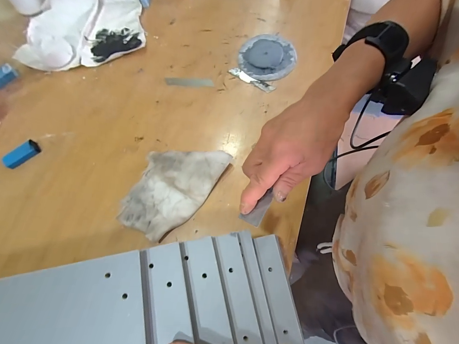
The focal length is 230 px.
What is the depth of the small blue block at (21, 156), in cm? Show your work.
Edge pixels: (3, 165), (38, 144)
Actual span ≈ 7.4 cm
Apparent span = √((38 - 3)² + (165 - 144)²) = 41 px
Depth = focal length × actual span / apparent span = 230 × 7.4 / 41 = 41.5 cm
